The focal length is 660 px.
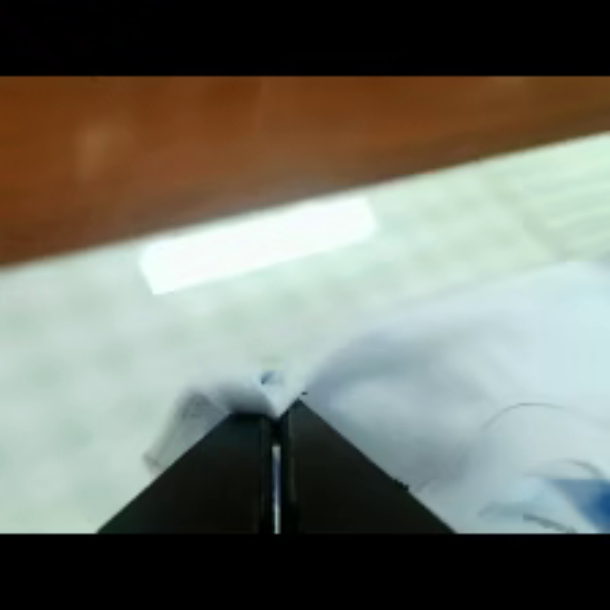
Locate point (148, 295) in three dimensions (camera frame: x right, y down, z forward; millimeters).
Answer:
(-163, -24, 783)

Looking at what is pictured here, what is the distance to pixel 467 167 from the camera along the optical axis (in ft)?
3.520

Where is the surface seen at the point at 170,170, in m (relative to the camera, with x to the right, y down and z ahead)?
(-0.148, -0.188, 0.846)

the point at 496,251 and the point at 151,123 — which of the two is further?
the point at 496,251

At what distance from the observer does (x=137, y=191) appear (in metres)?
0.844

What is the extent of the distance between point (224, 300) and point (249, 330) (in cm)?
5.1

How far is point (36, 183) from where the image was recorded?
29.35 inches

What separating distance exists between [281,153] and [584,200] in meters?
0.549

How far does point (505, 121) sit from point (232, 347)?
64.9 cm

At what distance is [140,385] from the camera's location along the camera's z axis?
27.97 inches

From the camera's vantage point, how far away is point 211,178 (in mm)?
888

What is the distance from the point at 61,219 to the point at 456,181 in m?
0.611

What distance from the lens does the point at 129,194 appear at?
0.837 m

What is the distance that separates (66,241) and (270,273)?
0.835ft

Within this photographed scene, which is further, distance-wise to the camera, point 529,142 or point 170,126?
point 529,142

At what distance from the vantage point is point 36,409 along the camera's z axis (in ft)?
2.184

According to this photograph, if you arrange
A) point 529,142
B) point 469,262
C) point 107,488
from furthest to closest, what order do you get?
point 529,142
point 469,262
point 107,488

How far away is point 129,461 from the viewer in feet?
2.150

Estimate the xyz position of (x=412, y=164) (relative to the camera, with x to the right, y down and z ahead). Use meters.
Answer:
(0.204, -0.240, 1.041)

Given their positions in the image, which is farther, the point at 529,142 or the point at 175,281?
the point at 529,142

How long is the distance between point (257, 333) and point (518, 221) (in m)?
0.498

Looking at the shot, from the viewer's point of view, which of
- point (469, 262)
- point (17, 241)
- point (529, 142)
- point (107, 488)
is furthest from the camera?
point (529, 142)

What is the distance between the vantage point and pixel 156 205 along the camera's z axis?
0.867 metres
